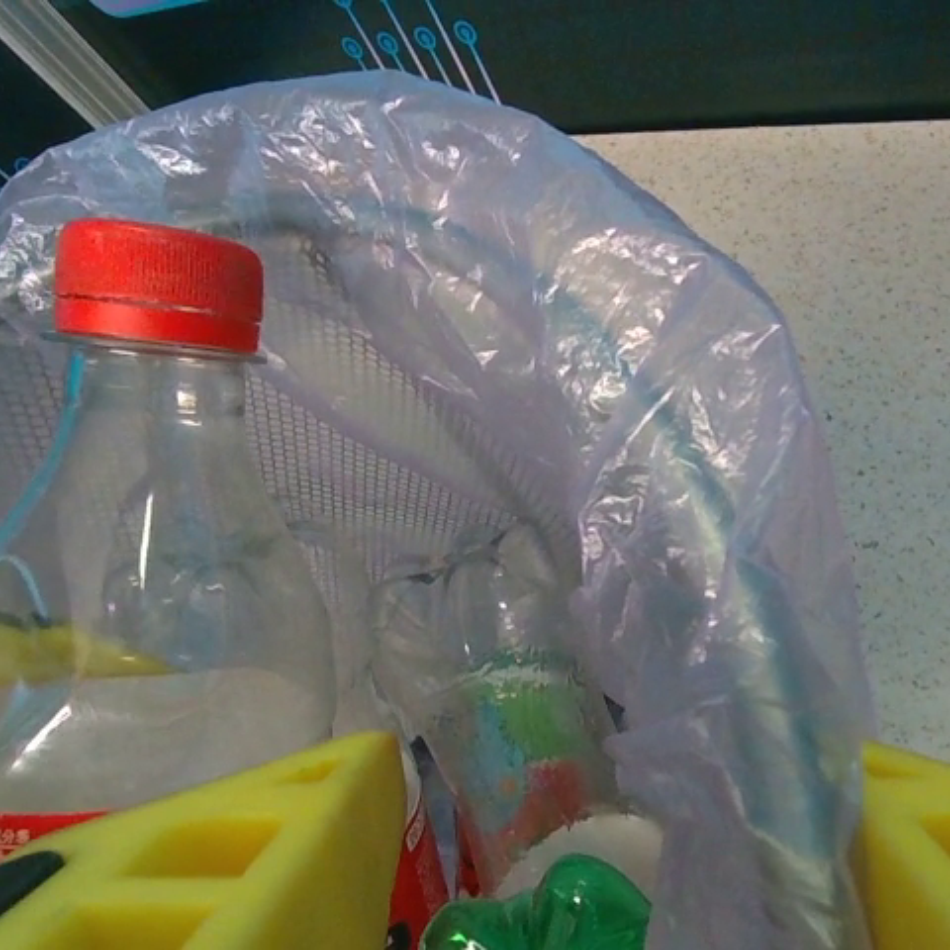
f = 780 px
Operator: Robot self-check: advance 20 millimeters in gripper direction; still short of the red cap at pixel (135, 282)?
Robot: yes
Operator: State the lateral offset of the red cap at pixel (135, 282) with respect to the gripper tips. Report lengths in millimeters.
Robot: In the left-right direction, the red cap at pixel (135, 282) is displaced from the claw by 64 millimeters left.
